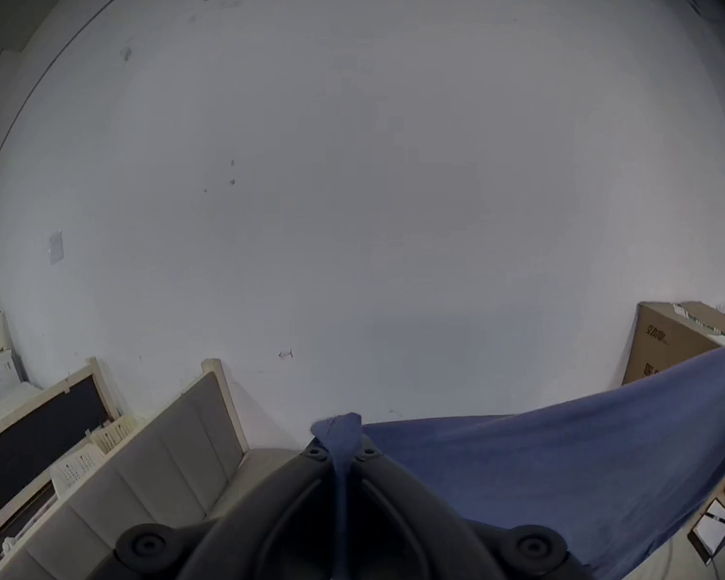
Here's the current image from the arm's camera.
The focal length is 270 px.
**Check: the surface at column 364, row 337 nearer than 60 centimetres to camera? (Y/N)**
N

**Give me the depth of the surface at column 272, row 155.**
69.0 centimetres

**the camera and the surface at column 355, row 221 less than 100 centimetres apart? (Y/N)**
Y

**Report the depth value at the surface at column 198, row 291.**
79.3 centimetres

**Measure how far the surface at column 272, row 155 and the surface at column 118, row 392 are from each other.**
136.4 centimetres

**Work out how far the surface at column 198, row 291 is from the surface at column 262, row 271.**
25.5 centimetres

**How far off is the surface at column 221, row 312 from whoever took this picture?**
80.0 centimetres

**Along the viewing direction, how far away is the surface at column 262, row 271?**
76.1 centimetres

